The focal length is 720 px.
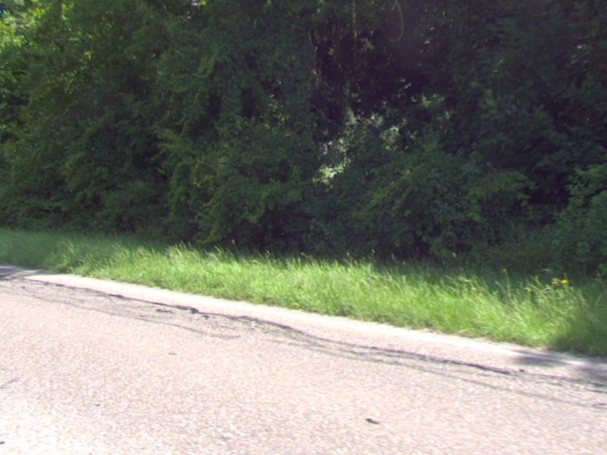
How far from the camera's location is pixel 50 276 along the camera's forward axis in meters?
11.0

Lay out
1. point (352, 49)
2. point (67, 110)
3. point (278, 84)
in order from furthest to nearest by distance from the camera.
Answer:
1. point (67, 110)
2. point (352, 49)
3. point (278, 84)

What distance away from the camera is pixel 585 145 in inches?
457

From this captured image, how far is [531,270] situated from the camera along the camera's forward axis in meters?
10.1

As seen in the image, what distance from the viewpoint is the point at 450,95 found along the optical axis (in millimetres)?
15361

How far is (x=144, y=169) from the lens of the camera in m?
18.8

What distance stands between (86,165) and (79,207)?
1172 mm

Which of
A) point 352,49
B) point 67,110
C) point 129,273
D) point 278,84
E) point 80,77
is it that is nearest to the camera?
point 129,273

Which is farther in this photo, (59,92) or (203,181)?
(59,92)

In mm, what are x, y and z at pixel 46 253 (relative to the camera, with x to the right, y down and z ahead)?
(-4381, 410, 12894)

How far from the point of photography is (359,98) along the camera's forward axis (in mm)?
18224

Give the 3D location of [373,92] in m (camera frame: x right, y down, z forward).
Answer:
(1.95, -3.61, 19.60)

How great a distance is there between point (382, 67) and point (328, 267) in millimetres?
11361

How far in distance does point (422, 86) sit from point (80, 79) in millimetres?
9335

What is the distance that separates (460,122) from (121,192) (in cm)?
889

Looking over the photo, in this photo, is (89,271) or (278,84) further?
(278,84)

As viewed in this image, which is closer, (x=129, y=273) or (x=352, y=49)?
(x=129, y=273)

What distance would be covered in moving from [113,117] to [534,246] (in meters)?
12.2

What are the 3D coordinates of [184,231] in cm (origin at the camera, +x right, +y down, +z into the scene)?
(-253, 7, 1583)

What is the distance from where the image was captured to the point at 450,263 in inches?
432

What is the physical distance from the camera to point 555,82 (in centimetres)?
1159

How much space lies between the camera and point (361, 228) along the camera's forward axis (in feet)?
44.0

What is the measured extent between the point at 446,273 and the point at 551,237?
5.60ft
